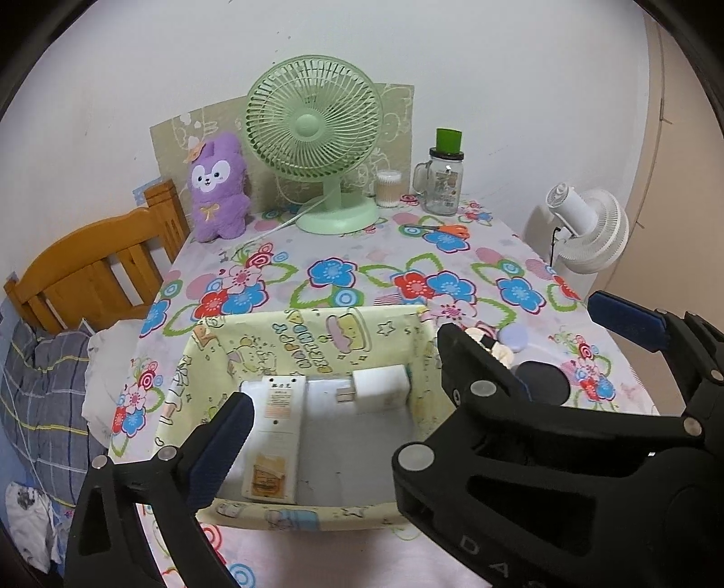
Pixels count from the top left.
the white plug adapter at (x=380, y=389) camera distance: 22.5 cm
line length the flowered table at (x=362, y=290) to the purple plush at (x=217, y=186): 36.2 cm
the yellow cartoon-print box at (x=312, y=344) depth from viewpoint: 23.4 cm
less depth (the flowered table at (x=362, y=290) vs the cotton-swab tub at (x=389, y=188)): the flowered table
